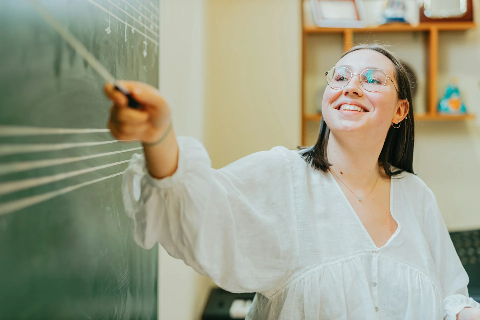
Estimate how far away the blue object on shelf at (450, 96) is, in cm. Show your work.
Opposite edges: (452, 77), (452, 114)
Actual span ≈ 25.7 cm
Apparent span = 114 - 77 = 37 px
Focal length ≈ 410 px
Depth = focal length × actual span / apparent span = 410 × 25.7 / 37 = 284.8 cm
